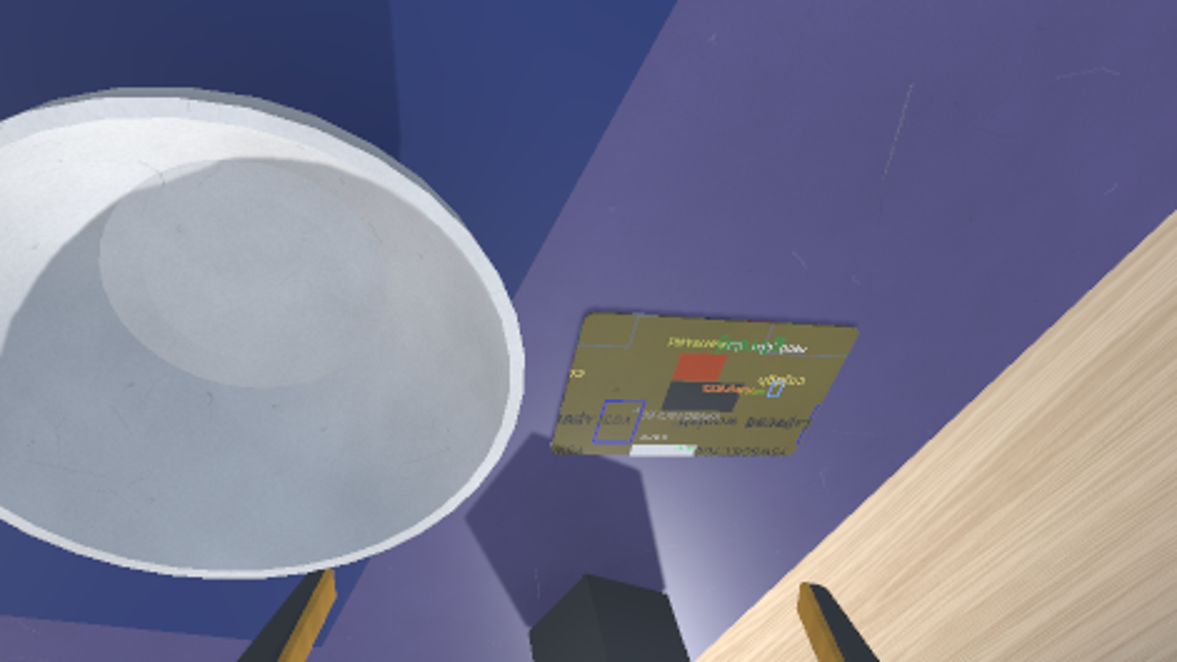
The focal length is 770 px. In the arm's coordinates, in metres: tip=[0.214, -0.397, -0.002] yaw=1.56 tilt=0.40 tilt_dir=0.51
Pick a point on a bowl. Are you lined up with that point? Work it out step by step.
Bowl: at (188, 333)
Spot straight below the gripper: (498, 288)
Error right in the picture: about -0.074 m
Error up in the picture: about -0.002 m
Picture right, in the arm's axes = (cos(yaw), sin(yaw)) = (cos(1.56), sin(1.56)) = (0.011, 1.000)
Picture up, in the arm's axes = (-sin(yaw), cos(yaw)) = (-1.000, 0.011)
Move = error right * picture right + error up * picture up = -0.074 * (0.011, 1.000) + (-0.002) * (-1.000, 0.011) = (0.001, -0.074) m
Target = tip + move = (0.214, -0.397) + (0.001, -0.074) = (0.215, -0.471) m
Length of the move = sqrt(0.001^2 + (-0.074)^2) = 0.074 m
Lined up (within 0.02 m)? 0.074 >= 0.02, so no
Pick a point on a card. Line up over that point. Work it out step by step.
Card: at (695, 385)
Spot straight below the gripper: (498, 288)
Error right in the picture: about 0.058 m
Error up in the picture: about -0.043 m
Picture right, in the arm's axes = (cos(yaw), sin(yaw)) = (cos(1.56), sin(1.56)) = (0.011, 1.000)
Picture up, in the arm's axes = (-sin(yaw), cos(yaw)) = (-1.000, 0.011)
Move = error right * picture right + error up * picture up = 0.058 * (0.011, 1.000) + (-0.043) * (-1.000, 0.011) = (0.044, 0.058) m
Target = tip + move = (0.214, -0.397) + (0.044, 0.058) = (0.258, -0.339) m
Length of the move = sqrt(0.044^2 + 0.058^2) = 0.073 m
Lined up to begin with (within 0.02 m)? 0.073 >= 0.02, so no
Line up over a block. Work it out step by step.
Block: at (608, 658)
Spot straight below the gripper: (498, 288)
Error right in the picture: about 0.027 m
Error up in the picture: about -0.131 m
Picture right, in the arm's axes = (cos(yaw), sin(yaw)) = (cos(1.56), sin(1.56)) = (0.011, 1.000)
Picture up, in the arm's axes = (-sin(yaw), cos(yaw)) = (-1.000, 0.011)
Move = error right * picture right + error up * picture up = 0.027 * (0.011, 1.000) + (-0.131) * (-1.000, 0.011) = (0.131, 0.026) m
Target = tip + move = (0.214, -0.397) + (0.131, 0.026) = (0.345, -0.371) m
Length of the move = sqrt(0.131^2 + 0.026^2) = 0.134 m
Lined up to begin with (within 0.02 m)? 0.134 >= 0.02, so no
